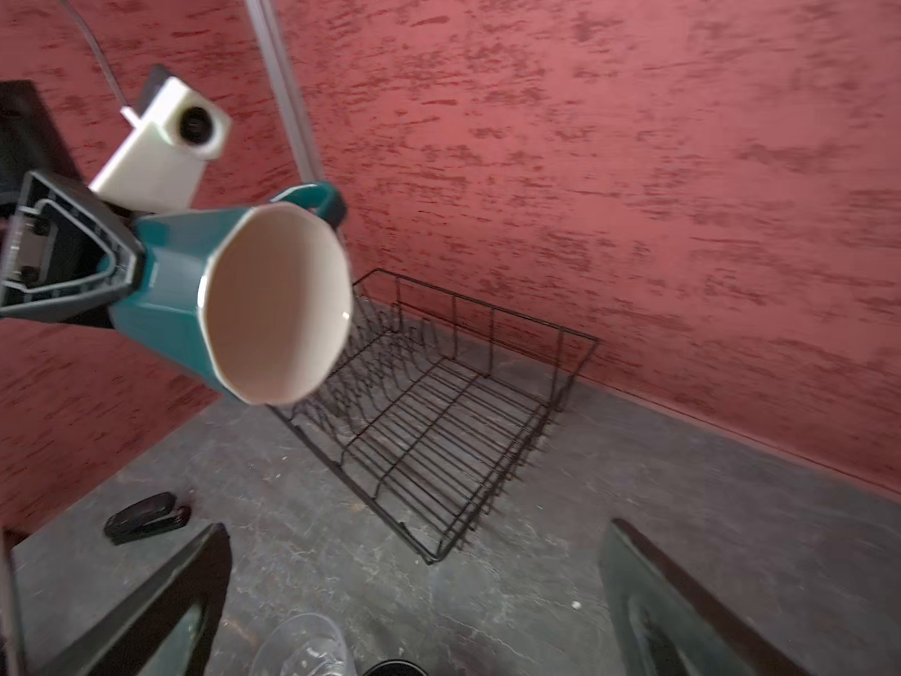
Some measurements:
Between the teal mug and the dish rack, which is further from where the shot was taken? The dish rack
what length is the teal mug ~11.5 cm
